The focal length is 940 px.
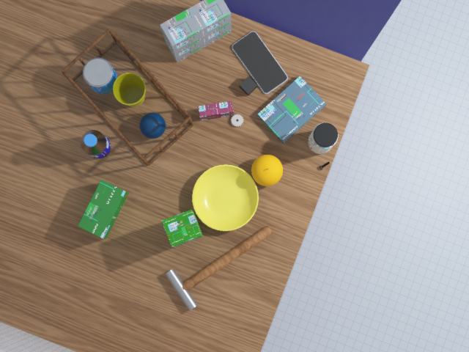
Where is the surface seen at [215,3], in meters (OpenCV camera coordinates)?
(-0.045, -0.411, 2.236)

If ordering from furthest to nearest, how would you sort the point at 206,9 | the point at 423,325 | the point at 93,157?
1. the point at 423,325
2. the point at 93,157
3. the point at 206,9

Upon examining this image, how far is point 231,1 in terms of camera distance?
116.77 inches

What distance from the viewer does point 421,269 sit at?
3.059 metres

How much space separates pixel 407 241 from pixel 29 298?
1290 mm

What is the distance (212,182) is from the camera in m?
2.390

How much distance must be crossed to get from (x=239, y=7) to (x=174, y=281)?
1.042m

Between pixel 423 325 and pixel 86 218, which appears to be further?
pixel 423 325

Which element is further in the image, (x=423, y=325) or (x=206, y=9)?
(x=423, y=325)

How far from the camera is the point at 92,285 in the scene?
2376 millimetres

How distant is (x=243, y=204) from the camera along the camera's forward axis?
2.386m

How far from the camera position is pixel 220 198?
239.0 centimetres

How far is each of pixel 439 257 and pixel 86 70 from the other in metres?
1.381

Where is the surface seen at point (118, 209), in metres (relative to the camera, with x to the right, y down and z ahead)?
(-0.290, 0.083, 2.344)

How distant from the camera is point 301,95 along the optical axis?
2.389 m

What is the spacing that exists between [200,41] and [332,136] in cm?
40.9

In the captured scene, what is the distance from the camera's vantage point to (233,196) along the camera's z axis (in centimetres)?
239.0
